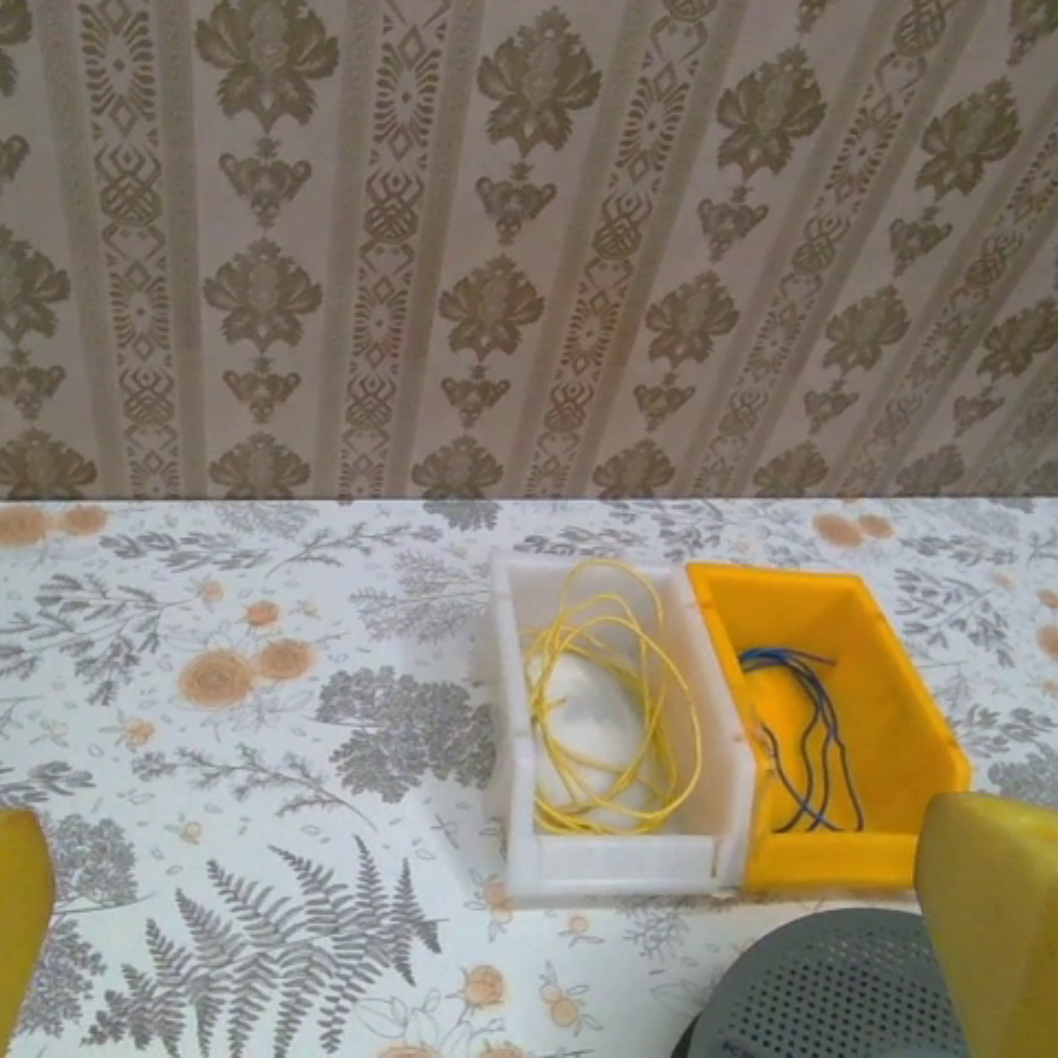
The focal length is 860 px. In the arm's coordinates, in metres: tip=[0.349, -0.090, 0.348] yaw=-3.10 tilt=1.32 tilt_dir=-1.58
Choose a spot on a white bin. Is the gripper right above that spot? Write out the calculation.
White bin: at (510, 730)
Spot straight below the gripper: below the image
Gap right in the image ≈ 0.064 m
Gap up in the image ≈ 0.208 m
Image right, in the arm's axes = (cos(yaw), sin(yaw)) = (cos(-3.10), sin(-3.10)) = (-0.999, -0.042)
Image up, in the arm's axes = (-sin(yaw), cos(yaw)) = (0.042, -0.999)
Move = gap right · image right + gap up · image up = 0.064 · (-0.999, -0.042) + 0.208 · (0.042, -0.999) = (-0.055, -0.210) m
New position = tip + move = (0.349, -0.090) + (-0.055, -0.210) = (0.294, -0.300) m
Length of the move = √((-0.055)² + (-0.210)²) = 0.217 m
Lined up (within 0.02 m)? 0.217 ≥ 0.02, so no
